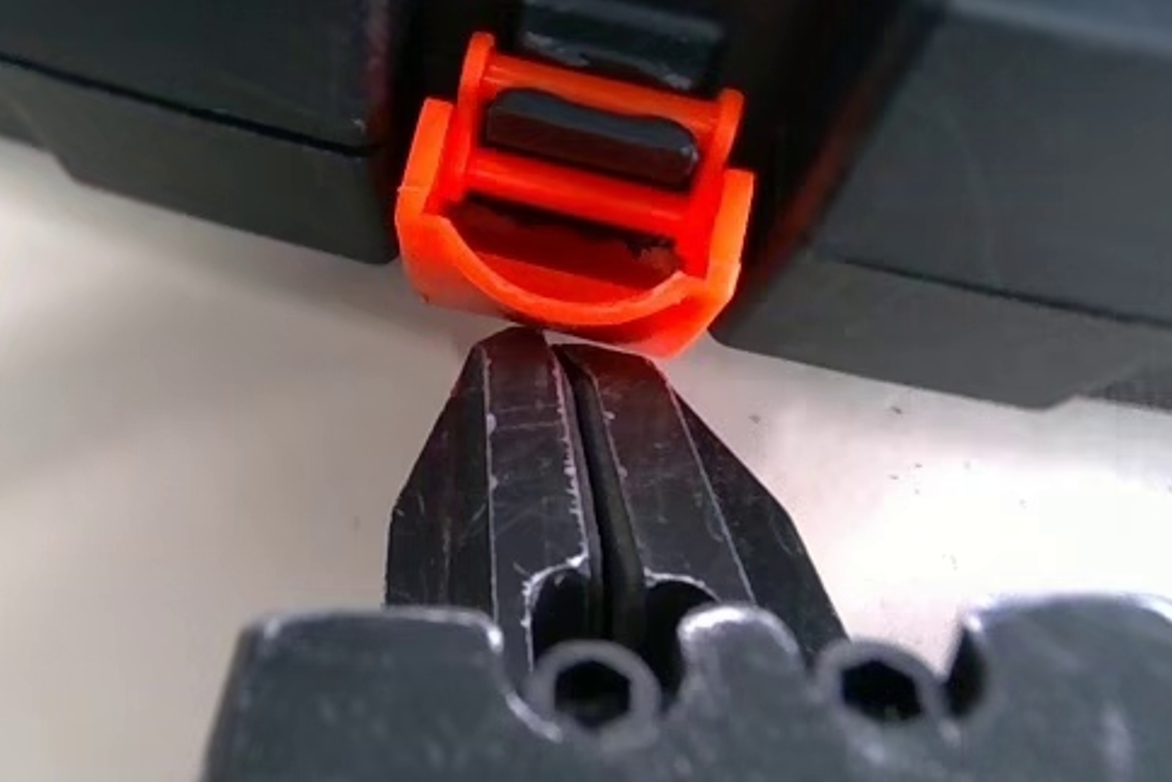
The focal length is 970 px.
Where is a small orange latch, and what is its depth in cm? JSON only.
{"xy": [509, 233], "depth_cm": 8.4}
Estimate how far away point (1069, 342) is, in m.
0.08
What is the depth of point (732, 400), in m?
0.10
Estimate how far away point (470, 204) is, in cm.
8.1
